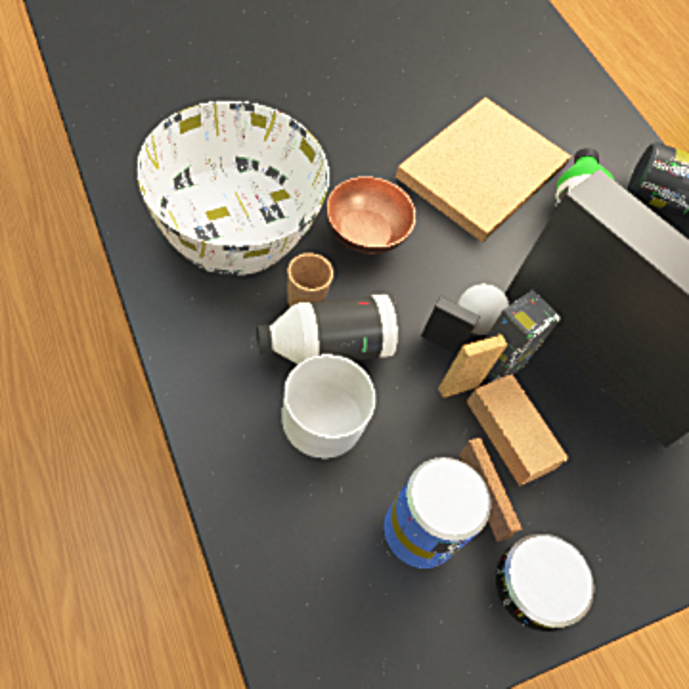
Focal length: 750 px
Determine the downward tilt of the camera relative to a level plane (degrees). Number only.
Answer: 59
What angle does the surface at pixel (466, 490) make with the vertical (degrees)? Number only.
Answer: 90
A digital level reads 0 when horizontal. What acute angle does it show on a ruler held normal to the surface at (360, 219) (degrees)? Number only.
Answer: 88
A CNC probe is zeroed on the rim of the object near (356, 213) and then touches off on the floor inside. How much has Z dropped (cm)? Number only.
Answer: 3.5
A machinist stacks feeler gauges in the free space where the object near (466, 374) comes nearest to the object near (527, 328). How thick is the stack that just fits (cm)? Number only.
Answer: 1.4
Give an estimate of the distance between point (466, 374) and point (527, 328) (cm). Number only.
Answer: 7.9
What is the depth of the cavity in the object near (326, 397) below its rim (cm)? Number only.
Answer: 5.9
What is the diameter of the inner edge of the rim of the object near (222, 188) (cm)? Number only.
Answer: 20.9
